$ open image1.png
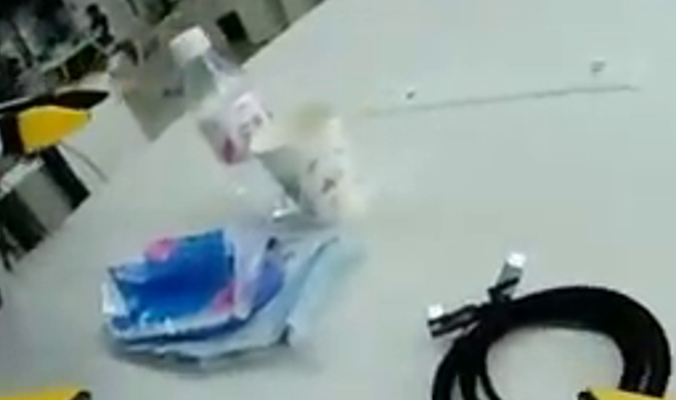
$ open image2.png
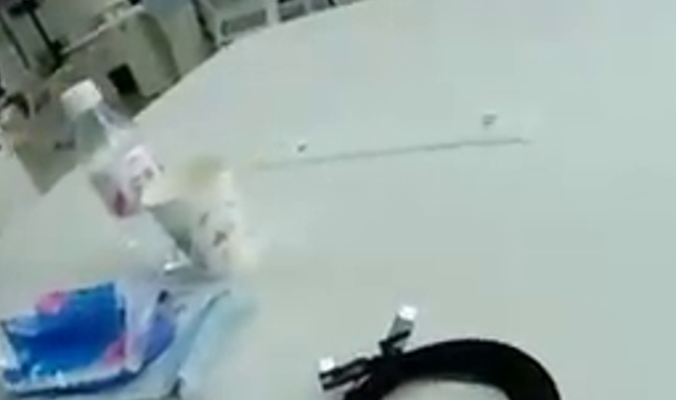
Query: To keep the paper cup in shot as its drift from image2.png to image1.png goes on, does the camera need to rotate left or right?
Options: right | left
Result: right
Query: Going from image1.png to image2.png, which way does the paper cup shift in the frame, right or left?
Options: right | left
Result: left
